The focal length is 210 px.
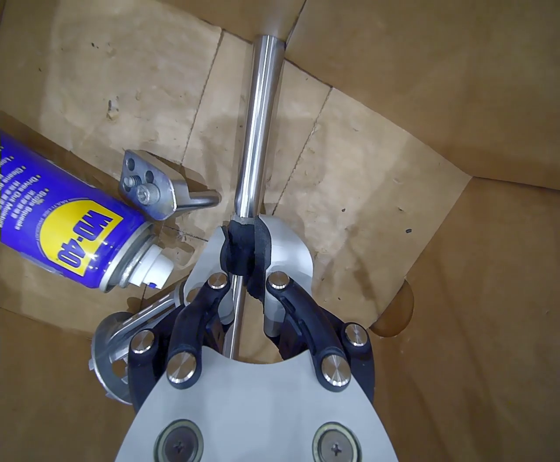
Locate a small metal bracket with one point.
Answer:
[151, 189]

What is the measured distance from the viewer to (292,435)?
6.4cm

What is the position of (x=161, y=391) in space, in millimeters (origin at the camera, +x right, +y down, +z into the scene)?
(-37, 56, 69)

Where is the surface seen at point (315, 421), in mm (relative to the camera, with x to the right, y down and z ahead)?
(15, 65, 66)

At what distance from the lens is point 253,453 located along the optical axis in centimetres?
6.0

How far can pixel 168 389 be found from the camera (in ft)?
0.23

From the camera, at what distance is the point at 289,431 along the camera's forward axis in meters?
0.06

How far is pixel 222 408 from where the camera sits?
0.221 ft

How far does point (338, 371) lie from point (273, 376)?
0.079 ft

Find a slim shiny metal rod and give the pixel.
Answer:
(256, 131)

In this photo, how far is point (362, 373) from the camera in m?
0.08

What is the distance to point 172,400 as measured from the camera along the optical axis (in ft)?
0.22

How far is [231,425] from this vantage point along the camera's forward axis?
65mm
